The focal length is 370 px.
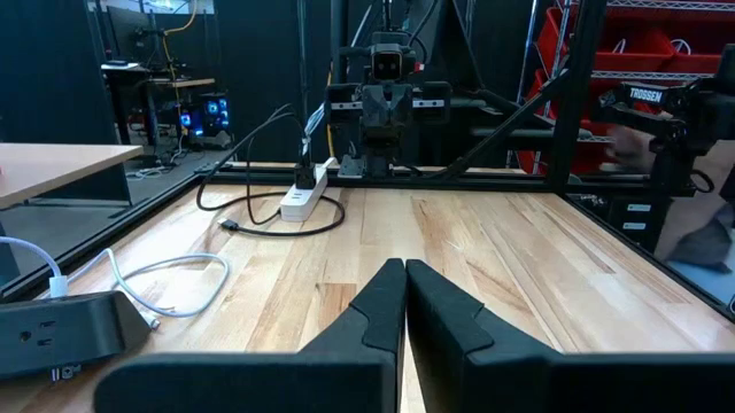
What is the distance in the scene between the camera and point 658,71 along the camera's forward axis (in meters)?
1.970

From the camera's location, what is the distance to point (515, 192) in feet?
2.476

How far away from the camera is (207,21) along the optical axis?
12.125ft

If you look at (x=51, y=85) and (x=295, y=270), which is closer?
(x=295, y=270)

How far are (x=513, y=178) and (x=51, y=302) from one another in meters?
0.765

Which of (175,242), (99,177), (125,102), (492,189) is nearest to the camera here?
(175,242)

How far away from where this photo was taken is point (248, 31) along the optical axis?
242.0cm

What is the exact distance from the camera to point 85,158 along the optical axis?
3.720ft

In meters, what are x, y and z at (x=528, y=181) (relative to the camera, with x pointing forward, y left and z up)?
(0.768, -0.328, 0.059)

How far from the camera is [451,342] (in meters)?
0.064

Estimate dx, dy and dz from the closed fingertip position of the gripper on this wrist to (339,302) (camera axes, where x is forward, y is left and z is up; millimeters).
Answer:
(284, 43, -78)

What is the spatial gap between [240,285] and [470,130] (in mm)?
870

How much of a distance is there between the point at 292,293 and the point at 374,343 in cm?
36.5

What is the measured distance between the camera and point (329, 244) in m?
0.521

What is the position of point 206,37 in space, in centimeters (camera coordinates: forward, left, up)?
(376.1, 167.7, 176.4)

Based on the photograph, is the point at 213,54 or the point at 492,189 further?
the point at 213,54

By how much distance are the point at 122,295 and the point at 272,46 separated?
97.82 inches

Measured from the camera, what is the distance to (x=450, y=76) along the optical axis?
1.104 m

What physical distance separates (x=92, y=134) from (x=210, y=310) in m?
3.159

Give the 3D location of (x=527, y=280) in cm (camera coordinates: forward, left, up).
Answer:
(44.5, -18.8, -8.4)

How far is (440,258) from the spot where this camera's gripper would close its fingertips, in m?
0.390

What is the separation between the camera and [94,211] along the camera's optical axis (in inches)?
109.12

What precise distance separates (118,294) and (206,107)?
15.492ft

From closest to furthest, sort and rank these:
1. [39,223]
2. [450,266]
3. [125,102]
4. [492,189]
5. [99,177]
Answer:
[450,266], [492,189], [39,223], [99,177], [125,102]

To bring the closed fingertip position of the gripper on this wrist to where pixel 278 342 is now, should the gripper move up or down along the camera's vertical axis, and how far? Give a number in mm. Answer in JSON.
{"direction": "down", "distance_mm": 101}

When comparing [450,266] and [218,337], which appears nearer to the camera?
[218,337]

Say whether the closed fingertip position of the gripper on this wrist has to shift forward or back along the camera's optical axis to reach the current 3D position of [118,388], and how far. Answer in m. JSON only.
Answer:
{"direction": "back", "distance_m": 0.074}
